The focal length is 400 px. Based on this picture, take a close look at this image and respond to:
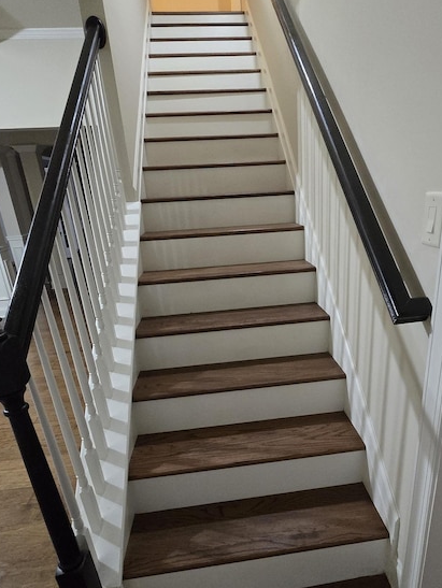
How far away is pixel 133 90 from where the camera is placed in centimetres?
269

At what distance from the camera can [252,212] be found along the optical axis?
2.32 metres

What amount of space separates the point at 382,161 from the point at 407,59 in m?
0.26

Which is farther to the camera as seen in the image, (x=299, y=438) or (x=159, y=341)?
(x=159, y=341)

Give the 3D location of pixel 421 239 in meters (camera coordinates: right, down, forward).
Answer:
(0.51, -0.14, 1.00)

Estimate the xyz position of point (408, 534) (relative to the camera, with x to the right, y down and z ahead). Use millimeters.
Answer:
(560, 723, 1095)

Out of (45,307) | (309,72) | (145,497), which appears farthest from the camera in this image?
(309,72)

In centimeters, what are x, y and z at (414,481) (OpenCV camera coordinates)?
(55, 53, 104)

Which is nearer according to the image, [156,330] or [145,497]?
[145,497]

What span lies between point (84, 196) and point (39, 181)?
5697 millimetres

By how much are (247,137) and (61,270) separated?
182 cm

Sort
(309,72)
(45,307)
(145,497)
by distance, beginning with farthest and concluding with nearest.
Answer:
(309,72) > (145,497) > (45,307)

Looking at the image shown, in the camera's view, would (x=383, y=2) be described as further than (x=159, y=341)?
No

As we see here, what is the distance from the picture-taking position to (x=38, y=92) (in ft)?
13.8

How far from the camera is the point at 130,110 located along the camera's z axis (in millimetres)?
2504

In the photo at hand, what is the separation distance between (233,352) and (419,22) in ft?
4.20

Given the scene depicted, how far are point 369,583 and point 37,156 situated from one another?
6877 mm

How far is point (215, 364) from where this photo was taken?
1782 mm

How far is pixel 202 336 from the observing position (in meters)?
1.77

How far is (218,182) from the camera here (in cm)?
247

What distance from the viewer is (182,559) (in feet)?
4.02

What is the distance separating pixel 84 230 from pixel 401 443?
1274mm

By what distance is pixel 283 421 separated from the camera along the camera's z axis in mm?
1597
